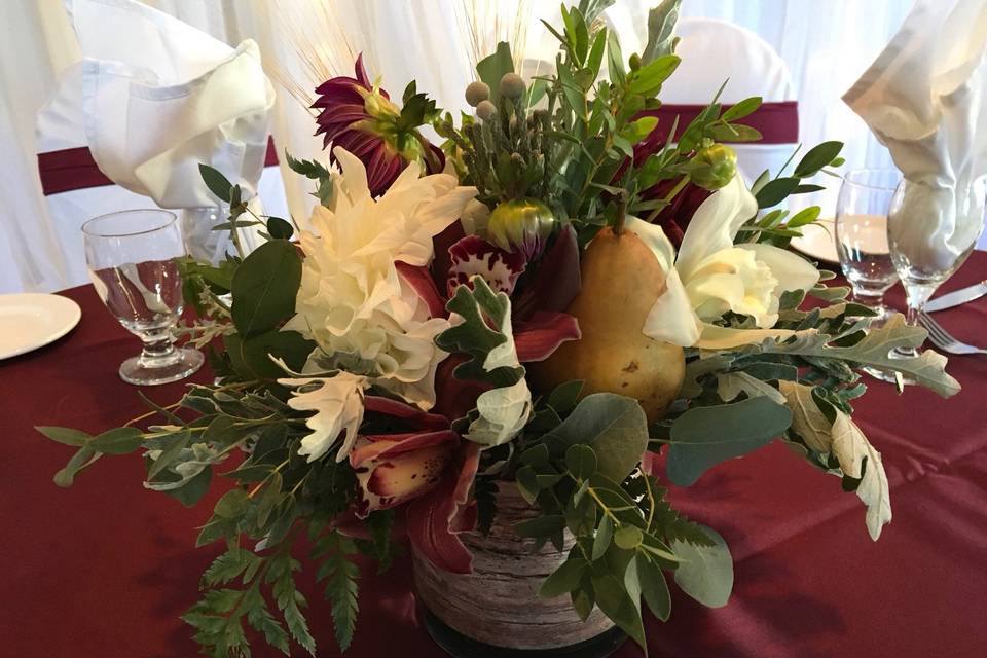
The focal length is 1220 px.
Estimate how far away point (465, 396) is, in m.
0.58
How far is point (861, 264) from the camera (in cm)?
95.5
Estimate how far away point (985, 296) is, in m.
1.02
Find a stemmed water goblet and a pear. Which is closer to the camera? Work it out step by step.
Stemmed water goblet: at (868, 241), depth ≈ 93.9 cm
Pear: at (616, 329), depth ≈ 58.5 cm
Compare the depths: 58.5 < 93.9
Closer to the camera: pear
